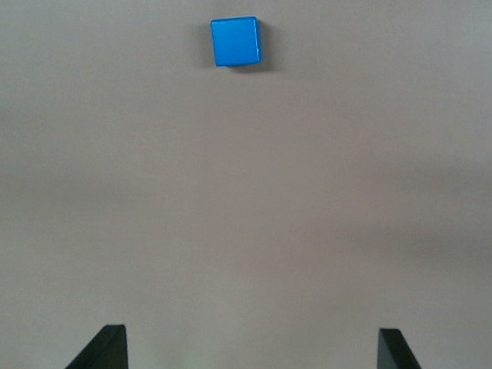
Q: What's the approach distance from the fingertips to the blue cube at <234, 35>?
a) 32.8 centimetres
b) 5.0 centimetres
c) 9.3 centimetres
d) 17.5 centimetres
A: a) 32.8 centimetres
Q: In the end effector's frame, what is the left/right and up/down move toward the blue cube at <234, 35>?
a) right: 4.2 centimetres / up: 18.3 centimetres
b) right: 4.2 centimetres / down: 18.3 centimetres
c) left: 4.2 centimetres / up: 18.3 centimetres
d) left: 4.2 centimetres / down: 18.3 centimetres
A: c) left: 4.2 centimetres / up: 18.3 centimetres
